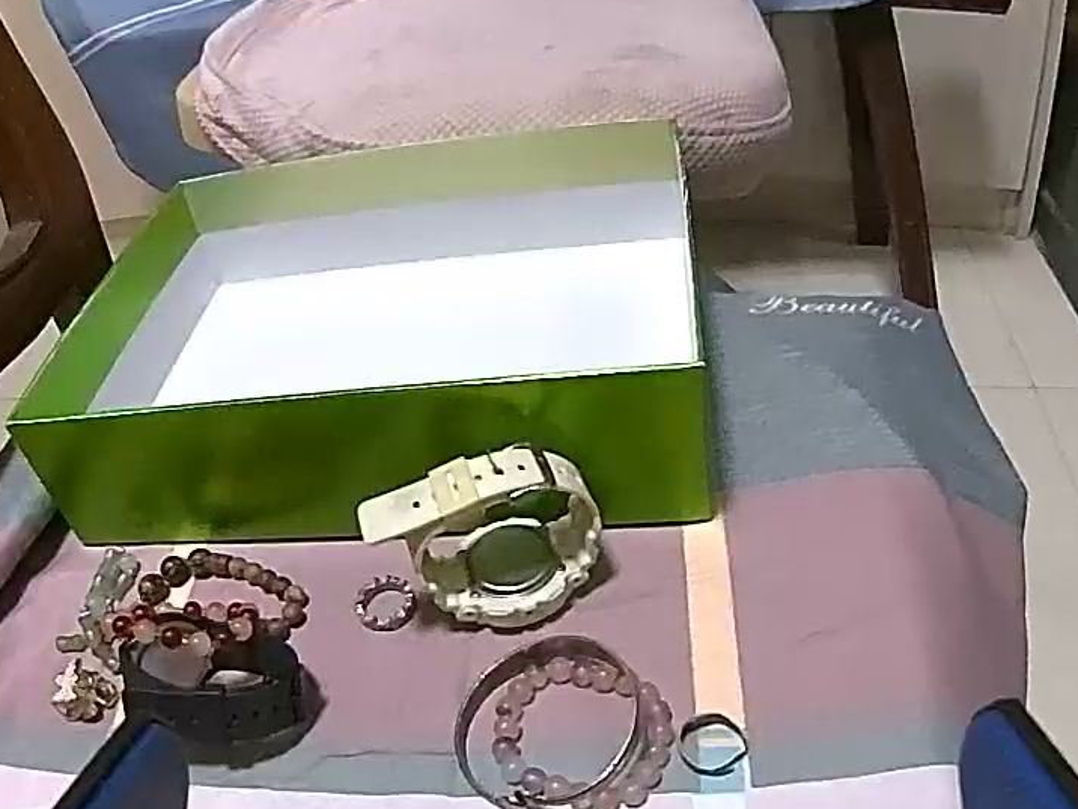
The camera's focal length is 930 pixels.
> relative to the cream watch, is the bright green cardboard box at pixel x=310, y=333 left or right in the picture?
left
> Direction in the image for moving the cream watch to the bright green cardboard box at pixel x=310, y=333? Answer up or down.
up
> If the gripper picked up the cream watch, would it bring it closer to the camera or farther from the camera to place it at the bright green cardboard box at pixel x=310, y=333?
farther
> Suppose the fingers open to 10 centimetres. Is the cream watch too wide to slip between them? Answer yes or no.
no
